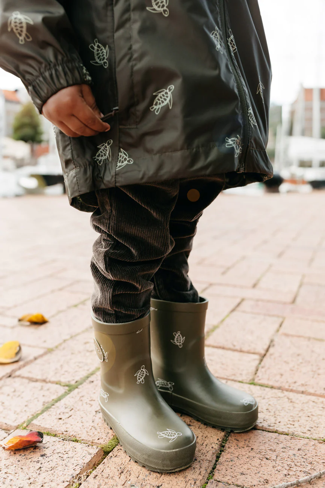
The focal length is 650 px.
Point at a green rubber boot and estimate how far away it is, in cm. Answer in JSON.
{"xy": [138, 399], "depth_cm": 95.5}
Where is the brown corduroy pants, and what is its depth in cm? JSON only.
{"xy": [146, 245], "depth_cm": 91.7}
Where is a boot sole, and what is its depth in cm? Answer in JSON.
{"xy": [209, 416], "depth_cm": 100.7}
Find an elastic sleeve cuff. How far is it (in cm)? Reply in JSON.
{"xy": [57, 80], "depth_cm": 81.0}
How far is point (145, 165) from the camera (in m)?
0.843
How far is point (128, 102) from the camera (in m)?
0.843
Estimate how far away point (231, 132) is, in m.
0.841
